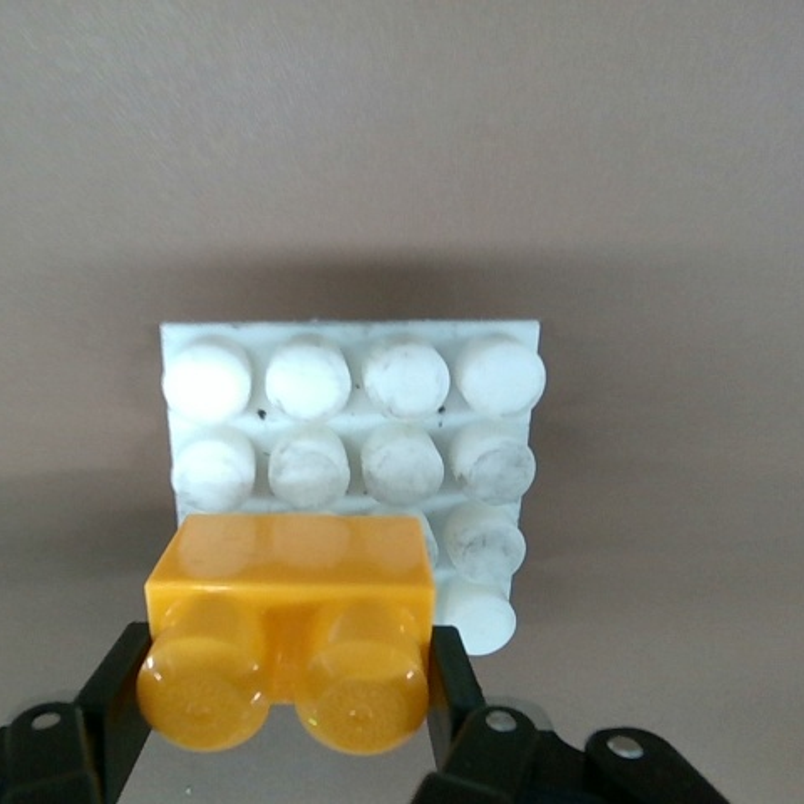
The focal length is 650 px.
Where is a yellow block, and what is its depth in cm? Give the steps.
Pixel: (304, 610)
Edges: (151, 630), (429, 635)
Size in the image = √((429 - 151)² + (635 - 630)²) = 278 px
Physical size ≈ 6.2 cm
Depth = focal length · physical size / size in the image = 650 · 6.2 / 278 = 14.5 cm
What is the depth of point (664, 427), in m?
0.245
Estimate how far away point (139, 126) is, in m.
0.200
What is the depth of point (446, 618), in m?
0.228
